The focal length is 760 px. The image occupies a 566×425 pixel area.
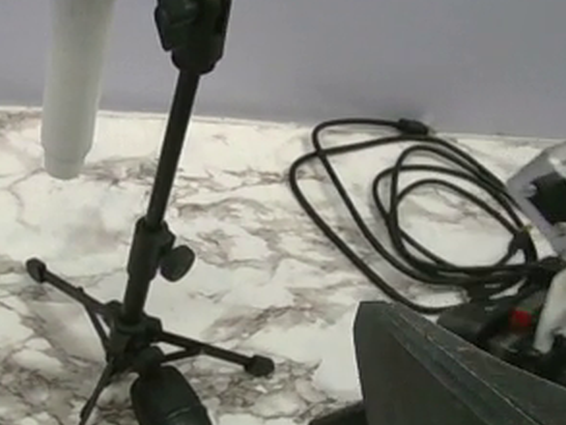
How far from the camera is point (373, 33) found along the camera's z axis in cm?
74.8

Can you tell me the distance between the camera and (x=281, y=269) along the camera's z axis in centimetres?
64.1

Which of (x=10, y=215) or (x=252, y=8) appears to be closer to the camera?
(x=10, y=215)

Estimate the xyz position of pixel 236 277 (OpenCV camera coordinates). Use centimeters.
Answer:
(-3.9, 5.3, 62.1)

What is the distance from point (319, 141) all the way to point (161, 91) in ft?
0.552

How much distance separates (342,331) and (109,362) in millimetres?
214

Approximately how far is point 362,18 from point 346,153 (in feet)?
0.434

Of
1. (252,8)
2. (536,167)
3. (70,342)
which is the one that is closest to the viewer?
(536,167)

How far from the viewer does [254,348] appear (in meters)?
0.575

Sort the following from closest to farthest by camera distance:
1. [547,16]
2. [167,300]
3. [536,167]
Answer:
[536,167]
[167,300]
[547,16]

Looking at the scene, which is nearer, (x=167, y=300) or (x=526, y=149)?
(x=167, y=300)

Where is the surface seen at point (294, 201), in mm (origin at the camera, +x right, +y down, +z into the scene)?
(9, -10, 707)

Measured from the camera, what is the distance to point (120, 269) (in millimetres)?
588

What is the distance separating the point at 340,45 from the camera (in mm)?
747

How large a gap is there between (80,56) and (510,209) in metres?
0.526

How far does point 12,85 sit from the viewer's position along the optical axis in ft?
2.233

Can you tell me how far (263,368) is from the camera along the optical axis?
0.556 m

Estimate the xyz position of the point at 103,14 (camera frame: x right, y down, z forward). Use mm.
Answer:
(-89, -98, 368)

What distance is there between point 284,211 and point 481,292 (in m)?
0.185

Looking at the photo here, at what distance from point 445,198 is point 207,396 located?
0.353 meters

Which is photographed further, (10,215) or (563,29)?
(563,29)

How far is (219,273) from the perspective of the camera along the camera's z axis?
0.618 meters

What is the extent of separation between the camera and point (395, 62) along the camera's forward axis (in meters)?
0.781
